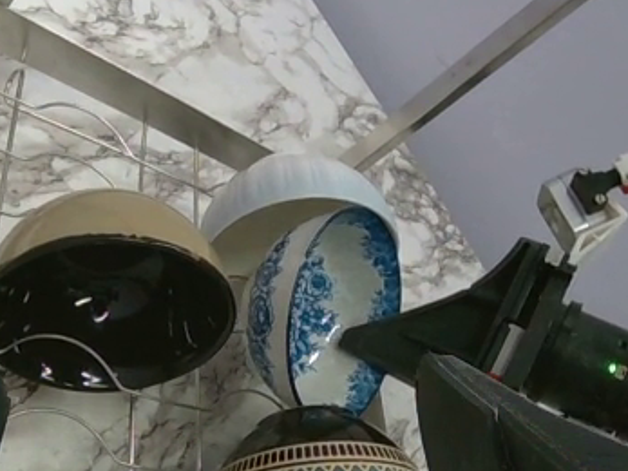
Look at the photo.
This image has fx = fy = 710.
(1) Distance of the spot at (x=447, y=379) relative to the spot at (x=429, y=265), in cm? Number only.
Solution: 61.5
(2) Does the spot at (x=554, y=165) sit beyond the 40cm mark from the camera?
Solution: Yes
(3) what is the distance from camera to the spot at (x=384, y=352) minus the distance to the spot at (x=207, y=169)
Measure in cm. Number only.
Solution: -13.9
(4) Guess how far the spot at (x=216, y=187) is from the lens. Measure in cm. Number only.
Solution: 54.7
